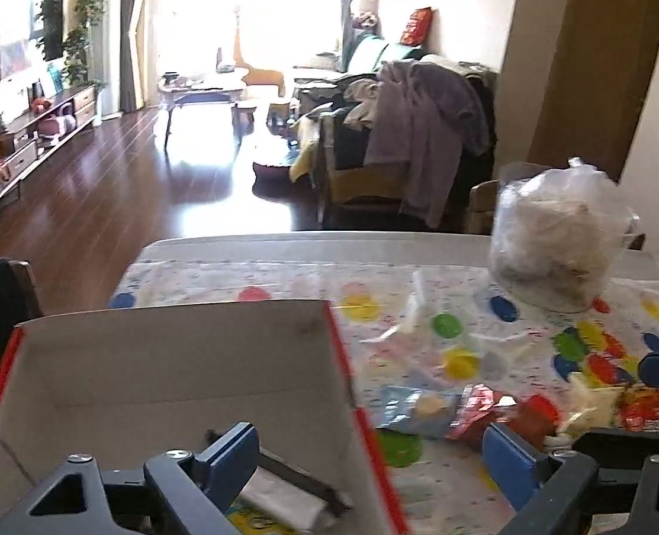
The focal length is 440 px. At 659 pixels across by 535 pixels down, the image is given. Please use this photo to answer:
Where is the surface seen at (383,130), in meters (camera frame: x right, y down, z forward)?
(0.227, -0.605, 1.877)

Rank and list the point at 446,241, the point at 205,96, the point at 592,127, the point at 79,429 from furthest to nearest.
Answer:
the point at 205,96
the point at 592,127
the point at 446,241
the point at 79,429

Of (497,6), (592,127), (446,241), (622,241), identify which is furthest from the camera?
(592,127)

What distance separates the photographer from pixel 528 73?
1968mm

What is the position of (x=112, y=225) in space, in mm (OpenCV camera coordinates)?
(-1216, -261, 2274)

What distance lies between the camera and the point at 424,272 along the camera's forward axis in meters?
0.61

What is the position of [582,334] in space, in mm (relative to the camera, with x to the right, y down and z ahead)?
(338, 83, 520)

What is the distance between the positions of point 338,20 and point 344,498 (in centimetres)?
472.0

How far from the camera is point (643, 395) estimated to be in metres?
0.38

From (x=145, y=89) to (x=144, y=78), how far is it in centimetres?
13.3

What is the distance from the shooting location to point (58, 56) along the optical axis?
10.614 ft

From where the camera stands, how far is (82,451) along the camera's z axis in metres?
0.33

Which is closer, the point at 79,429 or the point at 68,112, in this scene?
the point at 79,429

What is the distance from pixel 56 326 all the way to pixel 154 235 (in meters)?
2.00

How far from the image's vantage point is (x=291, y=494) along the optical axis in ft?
0.95

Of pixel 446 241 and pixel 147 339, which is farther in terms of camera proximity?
pixel 446 241

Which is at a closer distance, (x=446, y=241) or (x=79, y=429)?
(x=79, y=429)

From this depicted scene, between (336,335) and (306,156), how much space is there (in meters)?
1.92

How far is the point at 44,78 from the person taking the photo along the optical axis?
306.6 centimetres

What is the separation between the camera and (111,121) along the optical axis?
4.10 m

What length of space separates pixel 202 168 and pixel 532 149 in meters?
2.13

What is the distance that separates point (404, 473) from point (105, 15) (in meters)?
4.71

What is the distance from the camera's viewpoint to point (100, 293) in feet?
5.80
